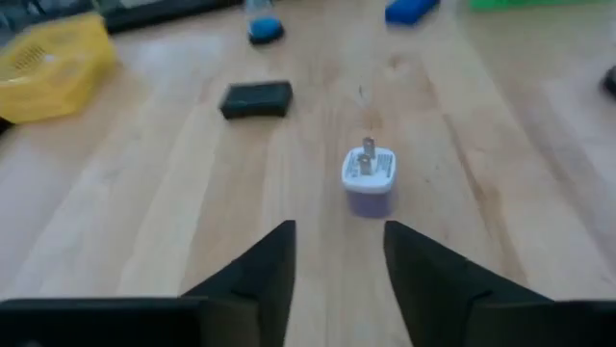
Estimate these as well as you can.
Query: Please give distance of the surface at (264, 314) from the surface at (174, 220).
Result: 18.9 centimeters.
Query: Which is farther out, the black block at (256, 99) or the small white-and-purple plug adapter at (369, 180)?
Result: The black block.
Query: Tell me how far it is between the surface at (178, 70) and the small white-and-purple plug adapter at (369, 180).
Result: 31.4 centimeters.
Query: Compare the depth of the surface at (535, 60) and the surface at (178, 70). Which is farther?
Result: The surface at (178, 70).
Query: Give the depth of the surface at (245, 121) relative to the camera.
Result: 28.5 centimeters.
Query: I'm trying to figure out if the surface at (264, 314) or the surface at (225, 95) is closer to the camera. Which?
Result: The surface at (264, 314).
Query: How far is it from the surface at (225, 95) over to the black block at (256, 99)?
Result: 3.6 centimeters.
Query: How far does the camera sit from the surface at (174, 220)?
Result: 23.0 centimeters.
